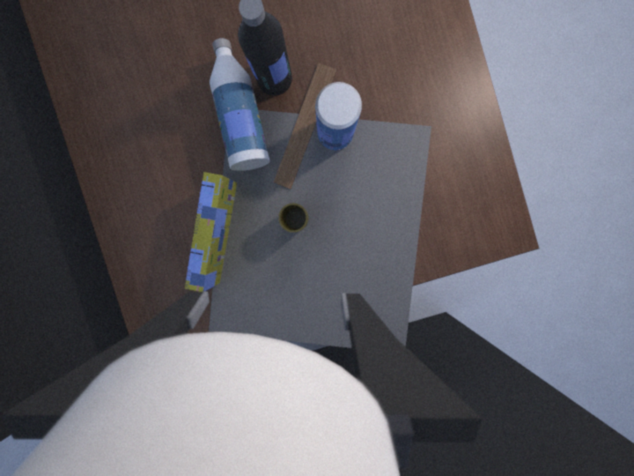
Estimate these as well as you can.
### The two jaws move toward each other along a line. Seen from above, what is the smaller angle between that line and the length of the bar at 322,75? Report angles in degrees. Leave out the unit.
69

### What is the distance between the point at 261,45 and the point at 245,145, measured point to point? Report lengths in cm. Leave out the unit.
14.0

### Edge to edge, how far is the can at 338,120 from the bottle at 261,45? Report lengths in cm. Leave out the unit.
8.5

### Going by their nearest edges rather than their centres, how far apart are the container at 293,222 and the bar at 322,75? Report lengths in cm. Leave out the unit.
3.4

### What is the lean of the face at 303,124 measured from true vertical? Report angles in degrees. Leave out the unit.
90

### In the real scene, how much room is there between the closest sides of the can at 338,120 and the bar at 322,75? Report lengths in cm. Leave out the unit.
0.6

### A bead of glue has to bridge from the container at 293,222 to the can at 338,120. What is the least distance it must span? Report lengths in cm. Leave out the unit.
11.5

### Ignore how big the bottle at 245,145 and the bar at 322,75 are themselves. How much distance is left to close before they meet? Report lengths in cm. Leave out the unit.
2.2

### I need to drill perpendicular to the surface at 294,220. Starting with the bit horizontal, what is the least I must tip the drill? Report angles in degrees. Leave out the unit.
90

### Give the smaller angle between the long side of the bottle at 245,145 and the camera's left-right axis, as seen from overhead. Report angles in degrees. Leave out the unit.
77

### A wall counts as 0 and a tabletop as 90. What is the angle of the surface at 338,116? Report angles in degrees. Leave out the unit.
90

